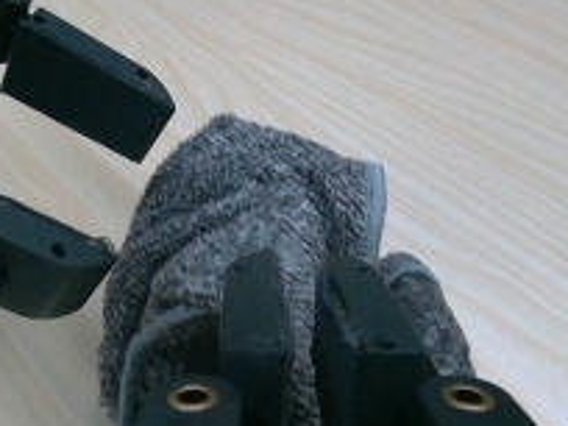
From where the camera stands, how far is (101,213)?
10.34 inches

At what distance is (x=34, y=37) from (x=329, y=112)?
0.19 meters

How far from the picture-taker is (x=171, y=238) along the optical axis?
149 mm

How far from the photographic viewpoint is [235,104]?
0.32 meters

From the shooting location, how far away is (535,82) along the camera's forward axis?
0.34 meters

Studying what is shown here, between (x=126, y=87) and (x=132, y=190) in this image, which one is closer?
(x=126, y=87)

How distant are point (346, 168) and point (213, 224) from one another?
4.4cm

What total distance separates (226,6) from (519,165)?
0.20 metres

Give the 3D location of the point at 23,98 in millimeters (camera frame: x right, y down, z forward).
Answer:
(-70, -30, 160)

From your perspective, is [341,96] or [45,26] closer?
[45,26]

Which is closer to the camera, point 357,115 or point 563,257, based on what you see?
point 563,257

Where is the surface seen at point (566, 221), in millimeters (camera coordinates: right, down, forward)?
(123, 4, 273)

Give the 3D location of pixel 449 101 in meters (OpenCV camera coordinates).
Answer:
(0.085, -0.057, 0.326)

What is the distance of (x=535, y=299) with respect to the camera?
0.24 meters

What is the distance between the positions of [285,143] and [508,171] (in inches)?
6.13

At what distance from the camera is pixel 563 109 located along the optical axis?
0.33 m

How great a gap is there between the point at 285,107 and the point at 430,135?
7.3cm

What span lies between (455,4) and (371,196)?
26.6 centimetres

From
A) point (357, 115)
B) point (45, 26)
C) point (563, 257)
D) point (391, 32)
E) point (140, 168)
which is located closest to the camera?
point (45, 26)

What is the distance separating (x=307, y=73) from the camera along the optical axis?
1.103 ft

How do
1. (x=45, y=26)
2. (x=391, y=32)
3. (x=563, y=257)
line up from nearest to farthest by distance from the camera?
1. (x=45, y=26)
2. (x=563, y=257)
3. (x=391, y=32)

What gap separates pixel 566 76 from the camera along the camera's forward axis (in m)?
0.34

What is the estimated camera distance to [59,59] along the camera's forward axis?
14.9cm
